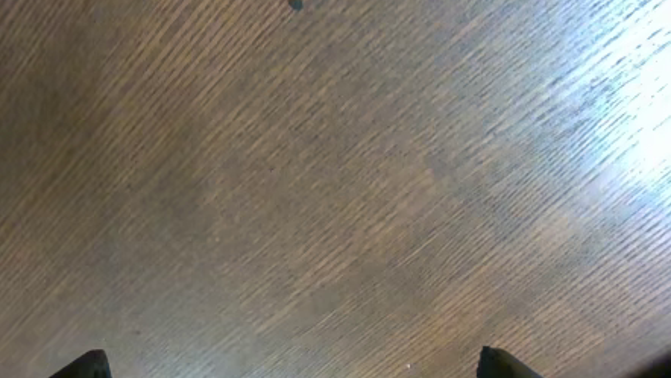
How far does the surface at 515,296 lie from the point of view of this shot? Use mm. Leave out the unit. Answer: 211
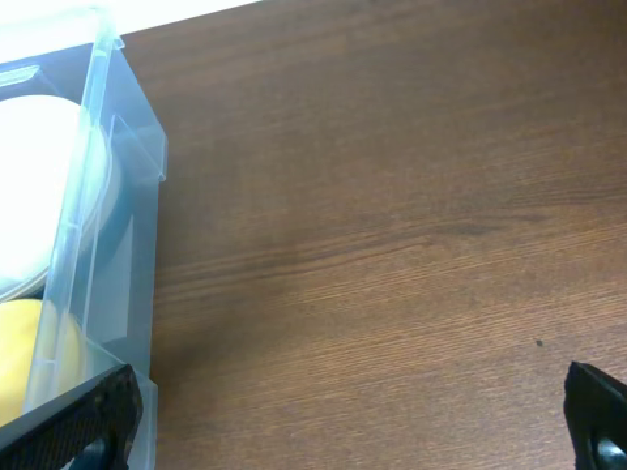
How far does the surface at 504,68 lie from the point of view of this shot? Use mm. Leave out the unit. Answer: 431
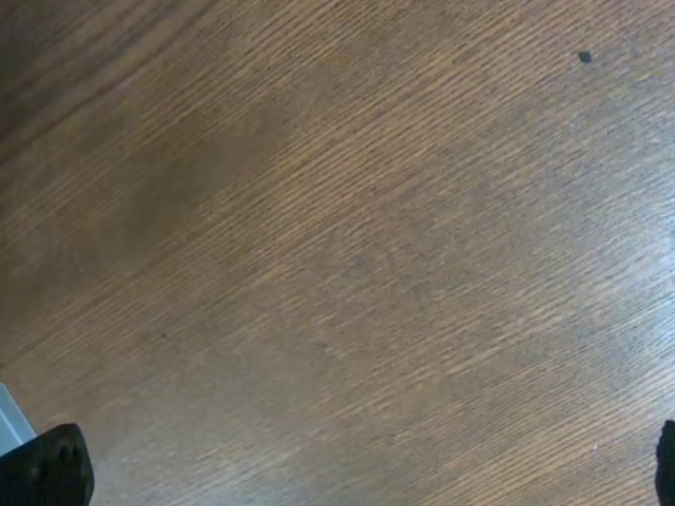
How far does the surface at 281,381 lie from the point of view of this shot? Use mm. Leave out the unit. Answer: 256
